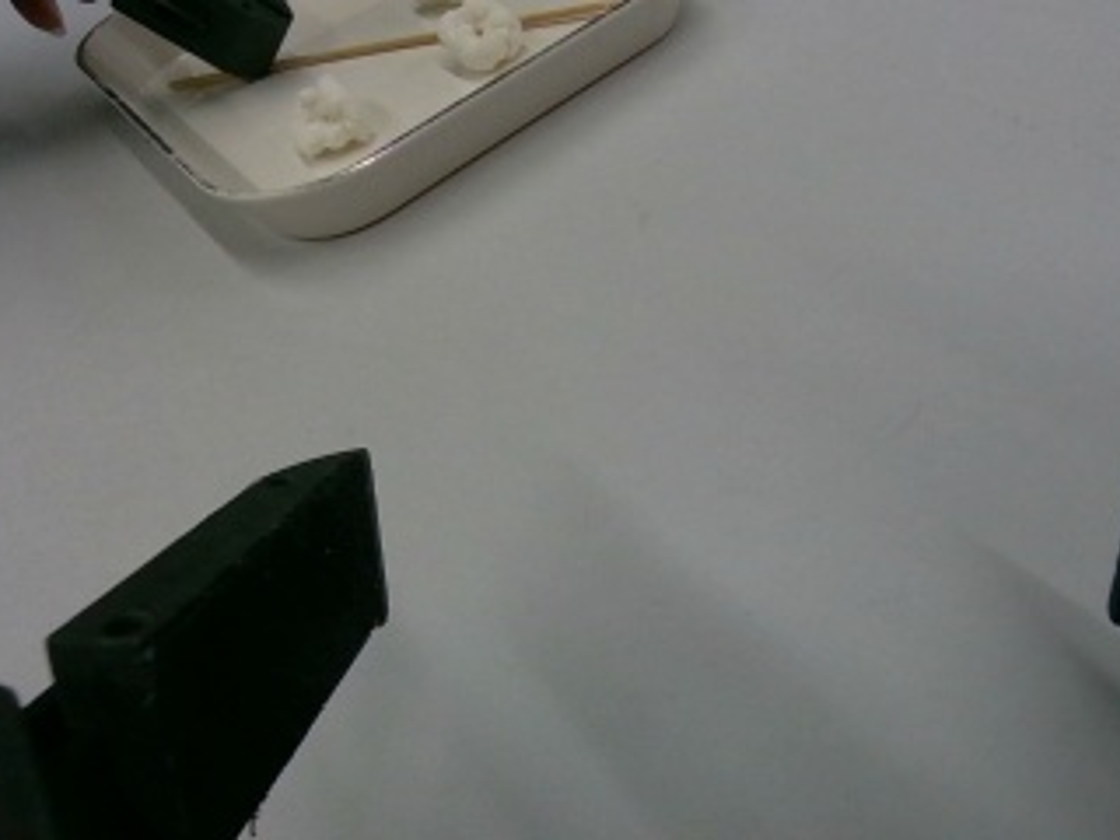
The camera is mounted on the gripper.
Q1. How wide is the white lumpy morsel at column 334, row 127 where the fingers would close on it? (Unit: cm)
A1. 1.8

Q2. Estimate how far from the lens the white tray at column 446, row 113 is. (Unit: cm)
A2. 17.5

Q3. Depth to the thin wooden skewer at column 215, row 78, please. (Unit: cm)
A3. 23.8

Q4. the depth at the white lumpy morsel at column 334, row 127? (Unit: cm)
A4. 19.6

